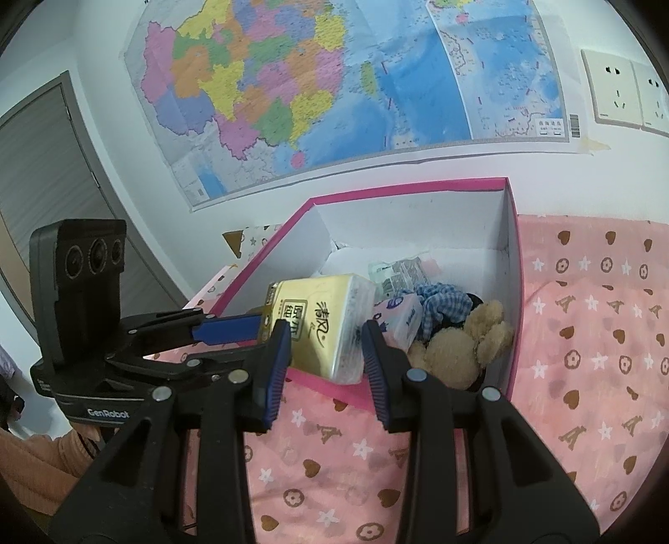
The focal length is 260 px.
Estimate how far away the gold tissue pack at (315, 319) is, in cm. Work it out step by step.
Actual size ≈ 4.9 cm
Edges: (306, 372), (323, 276)
Size in pixels = √((323 − 306)² + (372 − 276)²) = 97 px
Distance from the camera = focal length × actual size ÷ size in pixels = 260 × 4.9 ÷ 97 = 13.1 cm
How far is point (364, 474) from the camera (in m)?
0.165
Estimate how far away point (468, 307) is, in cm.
20.0
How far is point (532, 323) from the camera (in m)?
0.199
